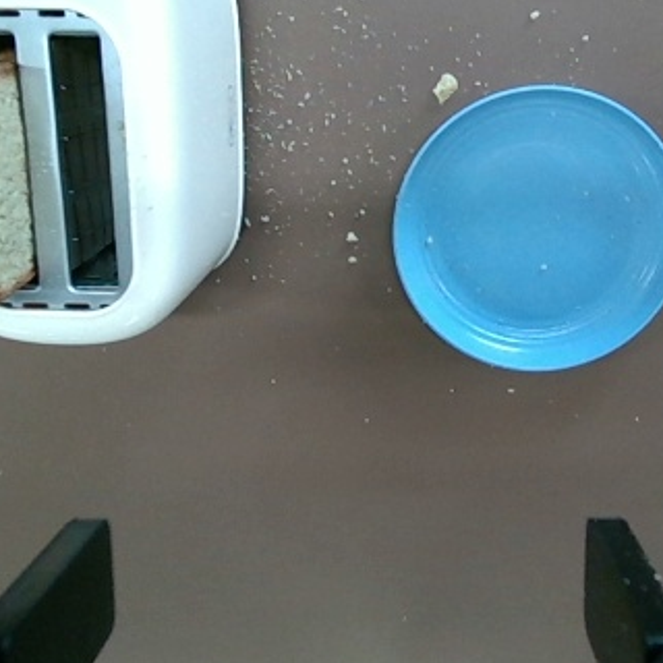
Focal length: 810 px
> What's the spacing between the jaw tips and the blue plate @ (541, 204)?
Approx. 16.0 inches
> Fingertips to the toaster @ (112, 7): how far?
Approx. 11.6 inches
